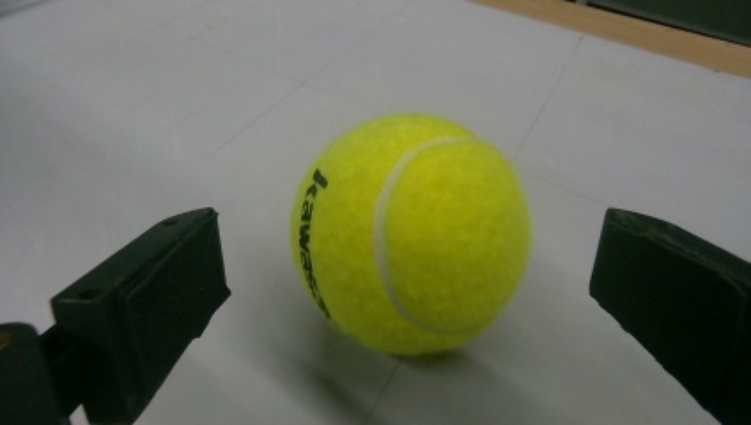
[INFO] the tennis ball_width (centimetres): 6
